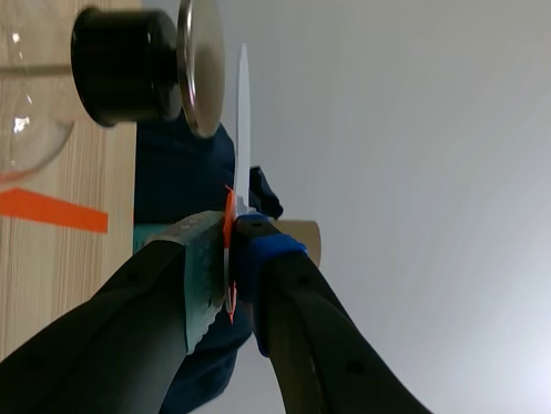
(1) How much distance separates the camera from the cap at (201, 60)? Tell me briefly.
Solution: The cap at (201, 60) sits about 0.135 metres away.
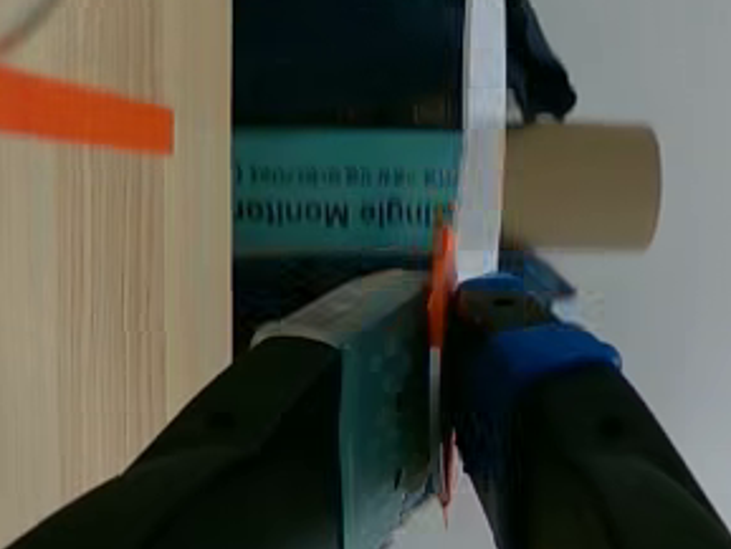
(2) How much distance separates the camera from pixel (31, 266)? Tell me briefly.
Solution: Pixel (31, 266) sits about 0.330 metres away.
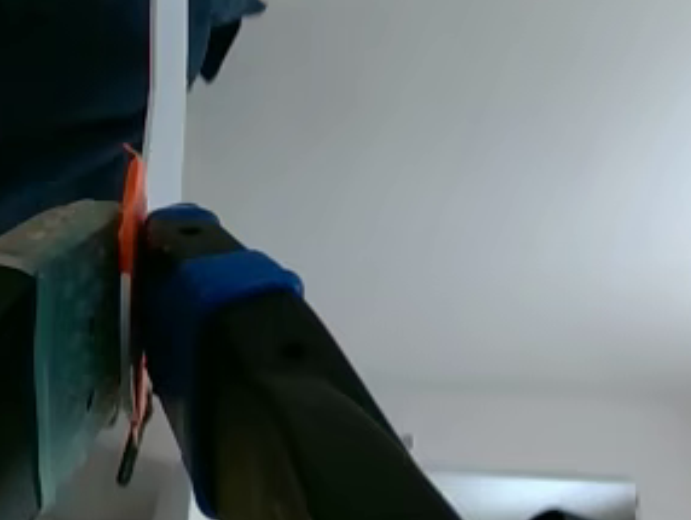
(3) How much distance separates the camera from pixel (266, 185)? Tell me briefly.
Solution: Pixel (266, 185) sits about 1.640 metres away.
